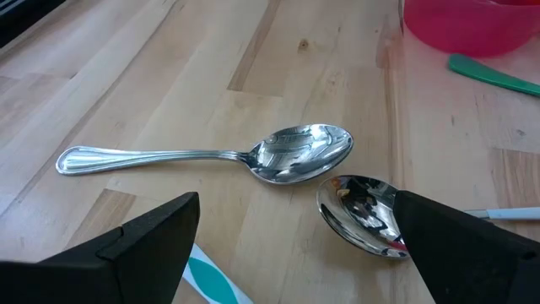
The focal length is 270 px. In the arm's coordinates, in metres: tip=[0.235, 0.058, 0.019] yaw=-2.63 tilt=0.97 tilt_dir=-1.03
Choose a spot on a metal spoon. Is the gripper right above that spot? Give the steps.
Metal spoon: pixel (305, 149)
Going straight down, the gripper lands at: (295, 234)
Gap right in the picture ~ 0.007 m
Gap up in the picture ~ 0.043 m
Picture right, in the arm's axes = (cos(yaw), sin(yaw)) = (cos(-2.63), sin(-2.63)) = (-0.872, -0.490)
Picture up, in the arm's axes = (-sin(yaw), cos(yaw)) = (0.490, -0.872)
Move = gap right * picture right + gap up * picture up = 0.007 * (-0.872, -0.490) + 0.043 * (0.490, -0.872) = (0.015, -0.041) m
New position = tip + move = (0.235, 0.058) + (0.015, -0.041) = (0.250, 0.017) m
Distance to move = sqrt(0.015**2 + (-0.041)**2) = 0.044 m
Lined up (within 0.02 m)? 0.044 >= 0.02, so no
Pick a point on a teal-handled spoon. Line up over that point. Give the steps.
Teal-handled spoon: pixel (464, 64)
Going straight down, the gripper lands at: (295, 234)
Gap right in the picture ~ 0.136 m
Gap up in the picture ~ 0.129 m
Picture right, in the arm's axes = (cos(yaw), sin(yaw)) = (cos(-2.63), sin(-2.63)) = (-0.872, -0.490)
Picture up, in the arm's axes = (-sin(yaw), cos(yaw)) = (0.490, -0.872)
Move = gap right * picture right + gap up * picture up = 0.136 * (-0.872, -0.490) + 0.129 * (0.490, -0.872) = (-0.055, -0.179) m
New position = tip + move = (0.235, 0.058) + (-0.055, -0.179) = (0.180, -0.121) m
Distance to move = sqrt((-0.055)**2 + (-0.179)**2) = 0.187 m
Lined up to begin with (within 0.02 m)? 0.187 >= 0.02, so no
